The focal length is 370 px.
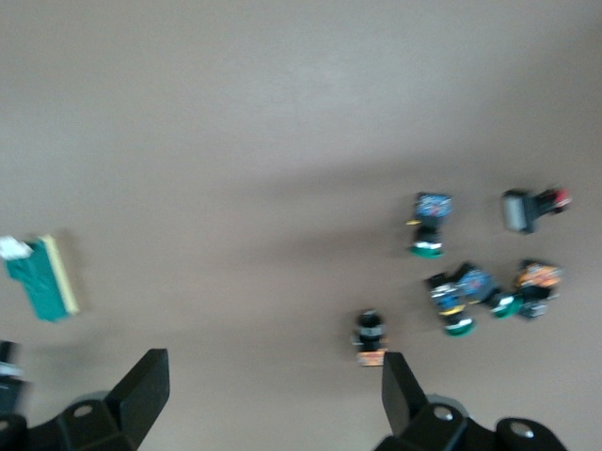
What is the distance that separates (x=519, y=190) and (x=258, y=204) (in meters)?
0.319

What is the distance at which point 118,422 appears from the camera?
112 millimetres

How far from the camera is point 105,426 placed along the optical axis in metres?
0.101

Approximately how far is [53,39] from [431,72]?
0.459 m

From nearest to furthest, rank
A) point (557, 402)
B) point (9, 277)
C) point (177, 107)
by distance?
point (177, 107)
point (557, 402)
point (9, 277)

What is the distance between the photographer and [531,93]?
41.0cm

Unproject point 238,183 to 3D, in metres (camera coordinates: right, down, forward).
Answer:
(-0.084, -0.056, 0.471)

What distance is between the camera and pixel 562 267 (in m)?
0.459

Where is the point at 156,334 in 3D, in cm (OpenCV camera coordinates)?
(-22.1, 16.3, 54.5)

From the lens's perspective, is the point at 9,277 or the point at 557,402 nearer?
the point at 557,402

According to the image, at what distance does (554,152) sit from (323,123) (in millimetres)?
274

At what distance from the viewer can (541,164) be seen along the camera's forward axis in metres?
0.429

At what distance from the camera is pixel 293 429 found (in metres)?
0.566

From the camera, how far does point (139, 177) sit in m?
0.482

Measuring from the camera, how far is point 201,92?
44.5cm

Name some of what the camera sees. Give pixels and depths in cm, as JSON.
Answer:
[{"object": "switch", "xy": [38, 278], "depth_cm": 49.8}]

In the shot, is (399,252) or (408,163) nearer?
(408,163)

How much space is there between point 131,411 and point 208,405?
1.685 ft
